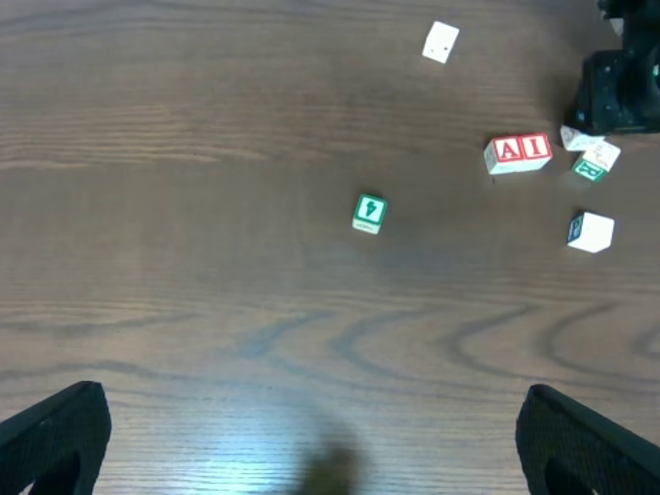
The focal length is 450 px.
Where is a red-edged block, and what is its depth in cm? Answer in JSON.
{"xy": [517, 153], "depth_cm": 48.1}
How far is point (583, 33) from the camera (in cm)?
55.0
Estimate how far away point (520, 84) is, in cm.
53.6
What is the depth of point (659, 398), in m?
0.437
